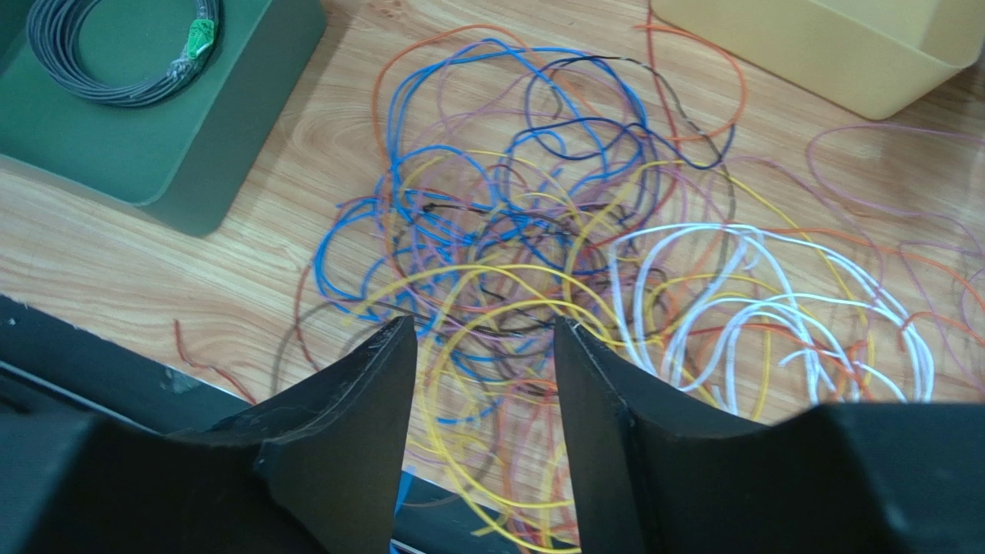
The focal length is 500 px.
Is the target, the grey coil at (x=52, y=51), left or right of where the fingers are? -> left
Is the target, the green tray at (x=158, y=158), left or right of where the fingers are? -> left
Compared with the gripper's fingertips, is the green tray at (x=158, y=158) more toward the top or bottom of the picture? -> top
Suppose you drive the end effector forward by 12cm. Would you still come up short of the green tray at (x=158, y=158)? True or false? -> true
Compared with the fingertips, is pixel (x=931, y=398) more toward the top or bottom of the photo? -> bottom
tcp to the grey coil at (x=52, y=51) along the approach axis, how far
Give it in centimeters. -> approximately 23.4cm
